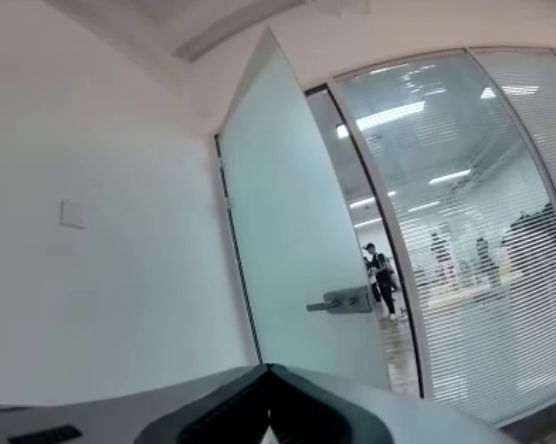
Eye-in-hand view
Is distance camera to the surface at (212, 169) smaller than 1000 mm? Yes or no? No.
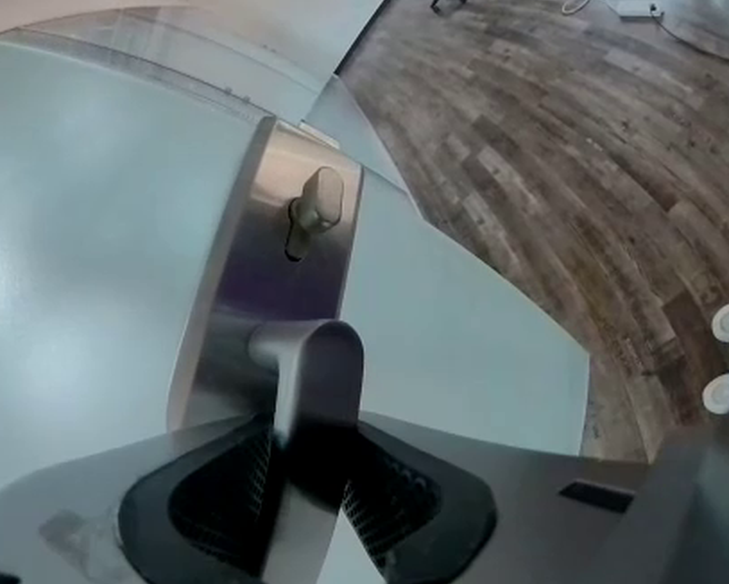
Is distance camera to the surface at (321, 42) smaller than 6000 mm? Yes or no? Yes.
